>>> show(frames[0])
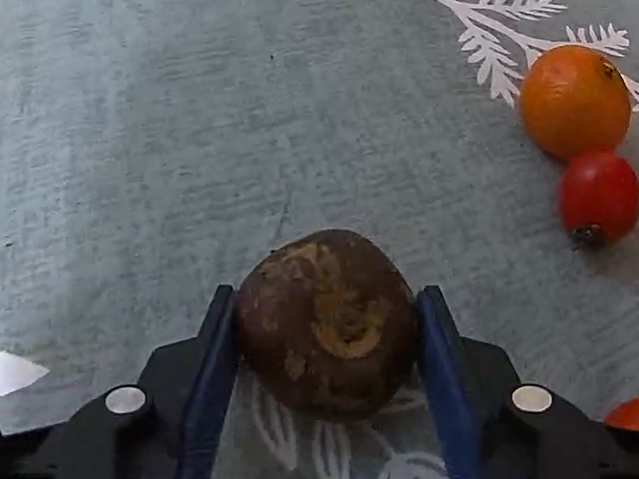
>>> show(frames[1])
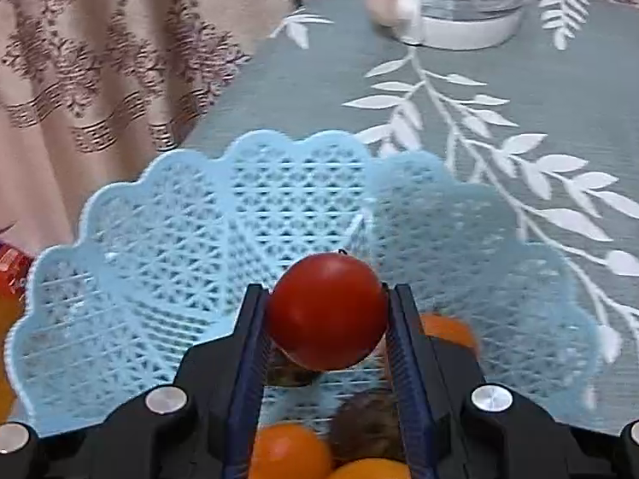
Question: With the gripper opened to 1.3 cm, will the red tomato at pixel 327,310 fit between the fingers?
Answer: No.

